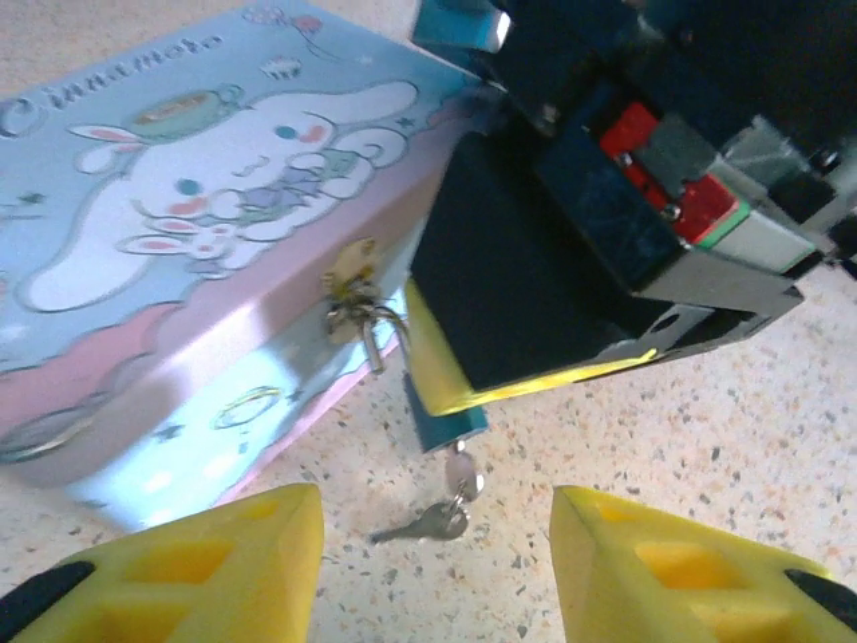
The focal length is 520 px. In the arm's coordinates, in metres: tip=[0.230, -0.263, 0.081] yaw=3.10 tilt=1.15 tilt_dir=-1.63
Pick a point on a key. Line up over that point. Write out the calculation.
Key: pixel (438, 523)
Spot straight below the gripper: (426, 597)
Gap right in the picture: about 0.003 m
Gap up in the picture: about 0.021 m
Picture right, in the arm's axes = (cos(yaw), sin(yaw)) = (cos(3.10), sin(3.10)) = (-0.999, 0.042)
Picture up, in the arm's axes = (-sin(yaw), cos(yaw)) = (-0.042, -0.999)
Move = gap right * picture right + gap up * picture up = 0.003 * (-0.999, 0.042) + 0.021 * (-0.042, -0.999) = (-0.004, -0.021) m
Target = tip + move = (0.230, -0.263) + (-0.004, -0.021) = (0.226, -0.284) m
Distance to move = sqrt((-0.004)^2 + (-0.021)^2) = 0.021 m
Lined up before the move (within 0.02 m)? 0.021 >= 0.02, so no
